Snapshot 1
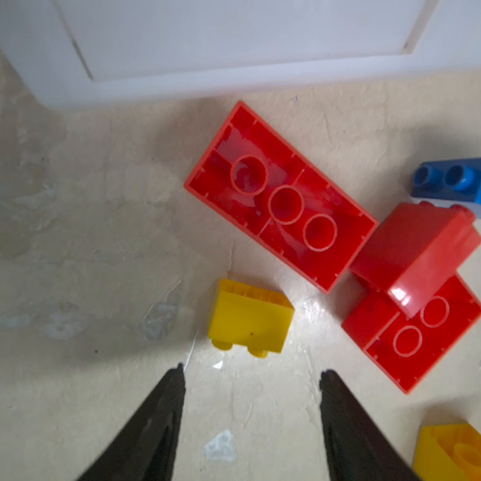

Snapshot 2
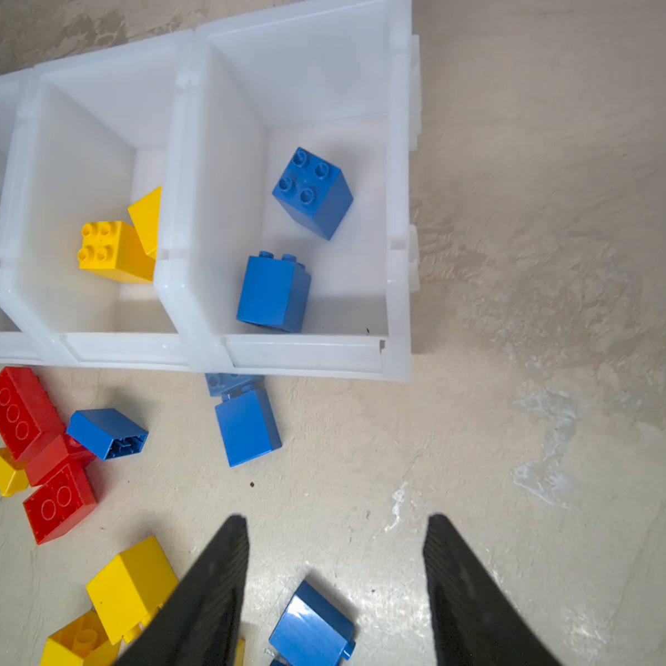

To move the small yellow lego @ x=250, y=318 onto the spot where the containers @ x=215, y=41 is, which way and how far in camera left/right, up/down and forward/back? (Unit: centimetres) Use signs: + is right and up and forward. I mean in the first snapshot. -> -0.8, 7.8, -3.8
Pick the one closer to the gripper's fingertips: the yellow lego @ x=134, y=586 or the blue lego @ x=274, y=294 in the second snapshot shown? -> blue lego
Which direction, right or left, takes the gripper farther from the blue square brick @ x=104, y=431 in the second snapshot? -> right
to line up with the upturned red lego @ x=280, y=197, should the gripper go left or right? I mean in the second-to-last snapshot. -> right
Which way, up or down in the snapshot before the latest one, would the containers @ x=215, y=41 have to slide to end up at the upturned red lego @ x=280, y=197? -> down
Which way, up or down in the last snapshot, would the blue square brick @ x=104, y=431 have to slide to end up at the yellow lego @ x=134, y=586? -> down
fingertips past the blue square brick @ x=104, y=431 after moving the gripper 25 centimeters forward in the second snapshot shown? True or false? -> true
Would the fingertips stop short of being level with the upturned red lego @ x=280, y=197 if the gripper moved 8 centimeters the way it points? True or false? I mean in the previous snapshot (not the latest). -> false
